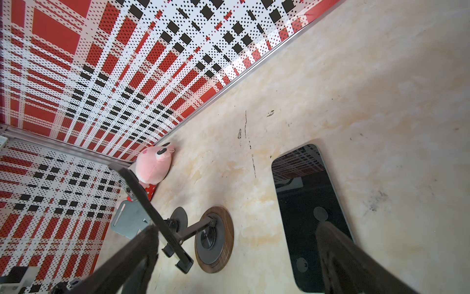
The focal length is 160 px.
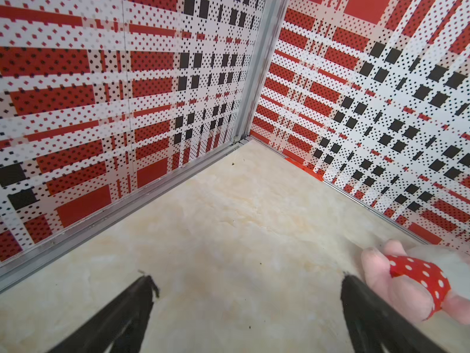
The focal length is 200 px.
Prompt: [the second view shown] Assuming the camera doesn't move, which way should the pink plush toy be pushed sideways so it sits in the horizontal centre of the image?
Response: Left

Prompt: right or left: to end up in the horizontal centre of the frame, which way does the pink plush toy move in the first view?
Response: Right

